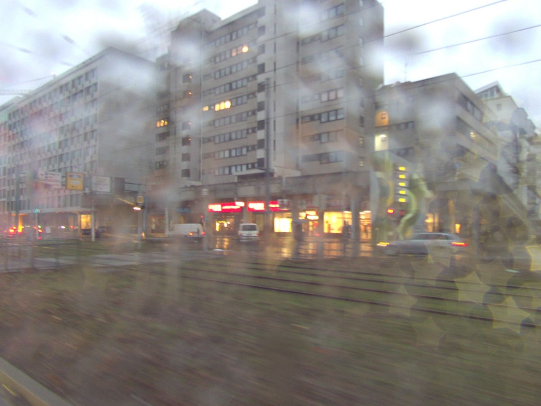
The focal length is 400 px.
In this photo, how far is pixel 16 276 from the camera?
11589 mm

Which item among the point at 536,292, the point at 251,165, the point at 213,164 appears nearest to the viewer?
the point at 536,292

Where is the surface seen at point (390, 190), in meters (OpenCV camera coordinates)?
(10.52, -1.04, 35.02)

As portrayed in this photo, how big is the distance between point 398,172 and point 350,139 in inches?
1012

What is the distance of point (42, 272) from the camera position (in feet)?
40.3

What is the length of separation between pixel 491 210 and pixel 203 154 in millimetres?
46290

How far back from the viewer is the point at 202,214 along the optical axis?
53249mm

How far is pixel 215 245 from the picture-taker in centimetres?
2523

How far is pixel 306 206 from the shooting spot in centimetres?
4213

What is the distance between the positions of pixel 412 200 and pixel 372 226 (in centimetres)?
1038

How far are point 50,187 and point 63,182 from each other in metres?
1.62

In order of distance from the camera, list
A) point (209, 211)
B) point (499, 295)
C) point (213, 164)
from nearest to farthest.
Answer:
point (499, 295)
point (209, 211)
point (213, 164)

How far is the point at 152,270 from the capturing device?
546 inches

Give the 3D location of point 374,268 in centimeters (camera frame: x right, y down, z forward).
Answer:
(399, 245, 1526)

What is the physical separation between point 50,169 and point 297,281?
39.5 metres

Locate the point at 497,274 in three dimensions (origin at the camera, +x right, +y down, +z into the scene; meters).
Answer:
(7.51, 2.29, 13.22)

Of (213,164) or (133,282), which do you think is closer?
(133,282)

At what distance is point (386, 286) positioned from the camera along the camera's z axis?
35.5 feet

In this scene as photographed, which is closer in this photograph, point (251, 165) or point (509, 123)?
point (251, 165)

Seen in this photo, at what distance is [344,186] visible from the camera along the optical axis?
3758 cm

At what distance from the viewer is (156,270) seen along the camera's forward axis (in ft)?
45.0

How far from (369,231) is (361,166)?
14913 mm

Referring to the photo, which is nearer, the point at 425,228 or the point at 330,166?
the point at 425,228
